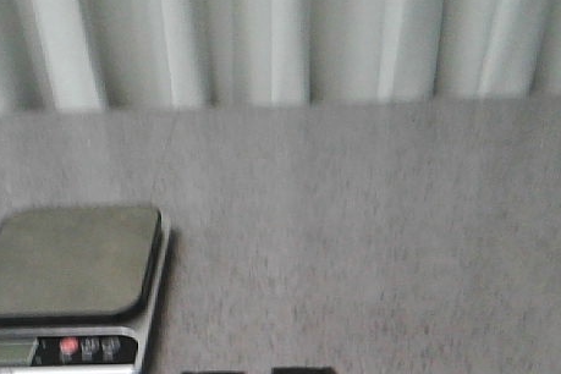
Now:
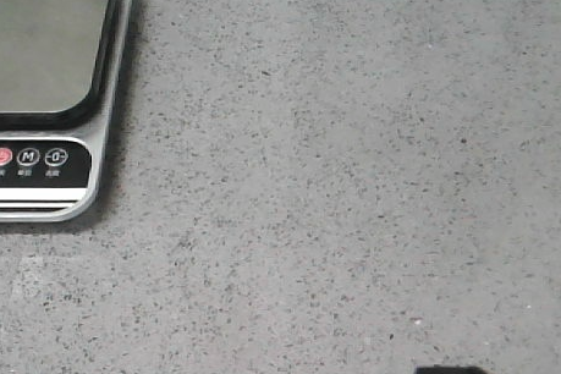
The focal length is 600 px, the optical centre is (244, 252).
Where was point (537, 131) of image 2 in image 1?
[483, 321]
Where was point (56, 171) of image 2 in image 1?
[111, 356]
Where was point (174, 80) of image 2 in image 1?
[200, 288]
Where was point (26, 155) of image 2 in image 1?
[88, 344]
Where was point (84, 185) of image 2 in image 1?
[132, 366]
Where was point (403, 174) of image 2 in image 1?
[381, 354]
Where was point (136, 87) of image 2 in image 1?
[171, 294]
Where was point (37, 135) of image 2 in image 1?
[97, 329]
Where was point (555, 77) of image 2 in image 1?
[494, 282]
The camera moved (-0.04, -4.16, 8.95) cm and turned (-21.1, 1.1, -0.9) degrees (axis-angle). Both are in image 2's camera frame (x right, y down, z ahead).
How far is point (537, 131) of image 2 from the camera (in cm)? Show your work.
Match in image 1: (483, 321)
Lens distortion: small
With the camera's turn undone = (483, 321) rotated by (21.1, -1.1, 0.9) degrees = (476, 101)
Shift in x = 476 - 537 = -61 px
Pixels from centre = 476 - 244 = 232 px
Depth = (focal length · move right - pixels from centre · move ahead) / shift = (600 · (-0.04) - 232 · 8.95) / (-61) = (-24 - 2076.4) / (-61) = -2100.4 / (-61) = 34.4 cm
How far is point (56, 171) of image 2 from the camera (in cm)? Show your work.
Match in image 1: (111, 356)
Lens distortion: small
With the camera's turn undone = (111, 356) rotated by (21.1, -1.1, 0.9) degrees = (98, 130)
Shift in x = 98 - 56 = 42 px
Pixels from centre = 98 - 244 = -146 px
Depth = (focal length · move right - pixels from centre · move ahead) / shift = (600 · (-0.04) - (-146) · 8.95) / 42 = (-24 - (-1306.7)) / 42 = 1282.7 / 42 = 30.5 cm
